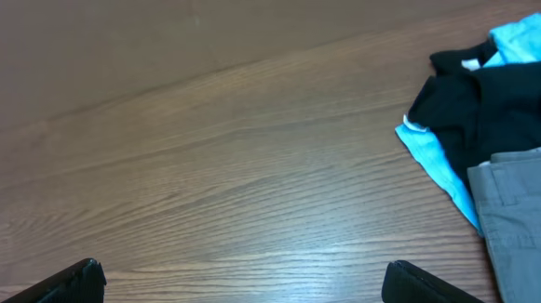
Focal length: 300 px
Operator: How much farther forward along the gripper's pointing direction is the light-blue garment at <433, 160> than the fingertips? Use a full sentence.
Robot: In the pointing direction, the distance still to close between the jaws and the light-blue garment at <433, 160> is 32.4 cm.
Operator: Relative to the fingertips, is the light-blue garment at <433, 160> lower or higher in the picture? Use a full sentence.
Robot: In the picture, the light-blue garment at <433, 160> appears higher than the fingertips.
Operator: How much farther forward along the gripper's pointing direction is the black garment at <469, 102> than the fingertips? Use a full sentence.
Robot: In the pointing direction, the distance still to close between the jaws and the black garment at <469, 102> is 32.8 cm.
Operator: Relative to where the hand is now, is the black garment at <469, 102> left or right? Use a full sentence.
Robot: The black garment at <469, 102> lies to the gripper's right.
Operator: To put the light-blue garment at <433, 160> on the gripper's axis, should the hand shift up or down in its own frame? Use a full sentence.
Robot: For pointing at the light-blue garment at <433, 160>, the required vertical shift in the gripper frame is down.
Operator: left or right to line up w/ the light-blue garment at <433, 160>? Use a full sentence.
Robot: Relative to the gripper, the light-blue garment at <433, 160> is on the right.
